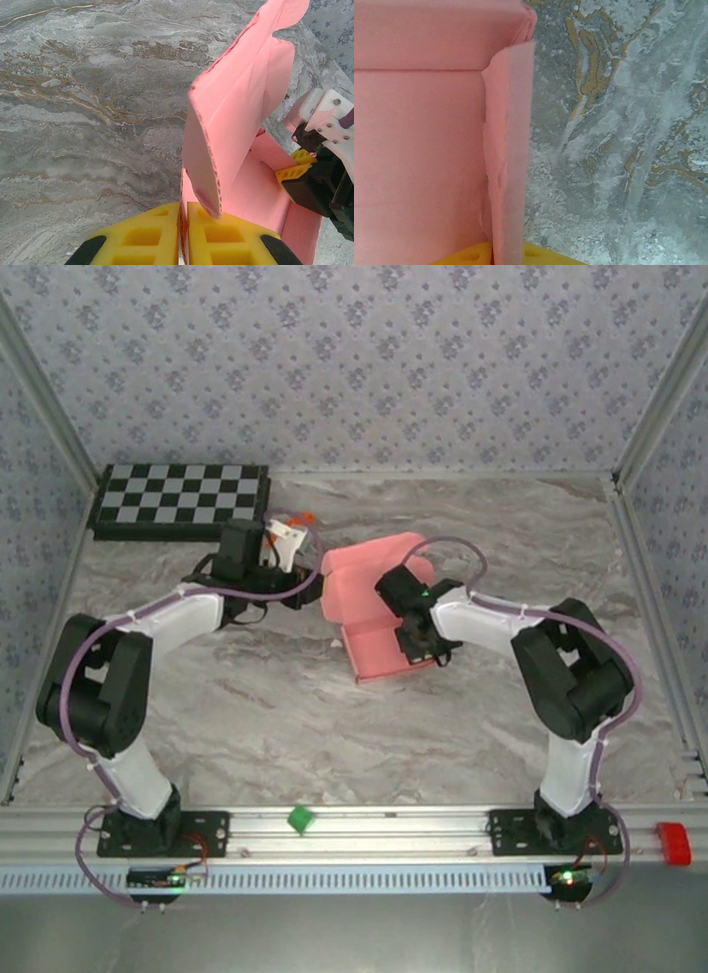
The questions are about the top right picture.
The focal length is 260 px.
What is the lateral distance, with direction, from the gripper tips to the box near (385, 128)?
Left by 3.7 centimeters.
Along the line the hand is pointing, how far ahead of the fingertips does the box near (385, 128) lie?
0.9 centimeters.
